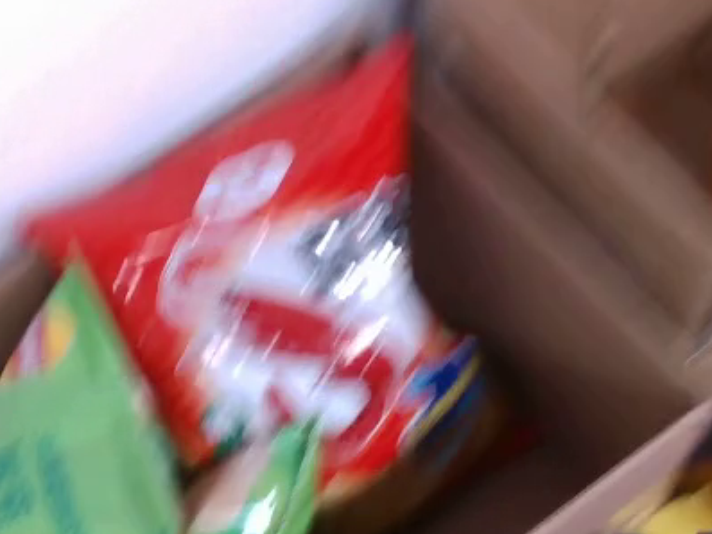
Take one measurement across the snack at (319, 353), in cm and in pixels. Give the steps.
Real size ≈ 15.8 cm
Endpoints: (214, 130), (377, 475)
Size in pixels = √((377 − 214)² + (475 − 130)²) = 382 px
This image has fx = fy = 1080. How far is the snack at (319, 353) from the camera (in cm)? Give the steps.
Depth = focal length × real size / size in pixels = 1080 × 15.8 / 382 = 44.7 cm
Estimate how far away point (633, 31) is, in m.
0.56
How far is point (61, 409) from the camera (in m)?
0.35
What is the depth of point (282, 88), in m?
0.45
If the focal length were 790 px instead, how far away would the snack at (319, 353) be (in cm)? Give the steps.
Depth = focal length × real size / size in pixels = 790 × 15.8 / 382 = 32.7 cm
